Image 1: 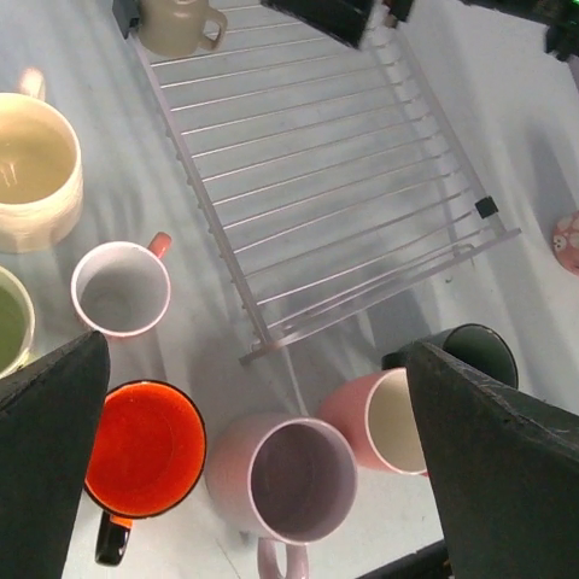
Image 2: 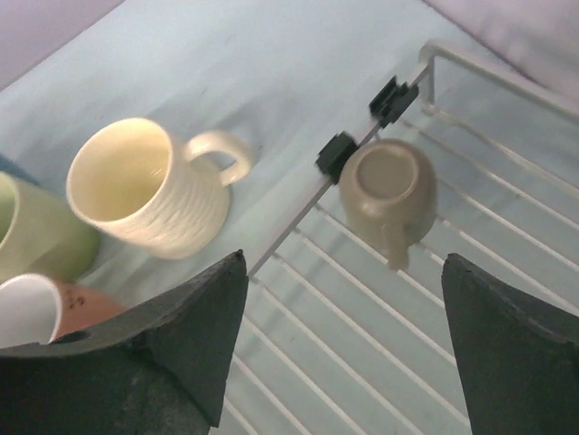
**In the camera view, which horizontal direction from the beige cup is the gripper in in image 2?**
left

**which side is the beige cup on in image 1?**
left

